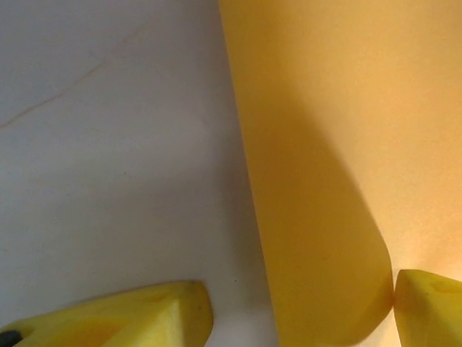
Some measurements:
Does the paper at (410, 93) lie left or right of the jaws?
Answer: right
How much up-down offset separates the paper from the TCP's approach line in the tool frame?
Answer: up by 4.7 centimeters
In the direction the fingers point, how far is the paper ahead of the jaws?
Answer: 1.1 centimeters
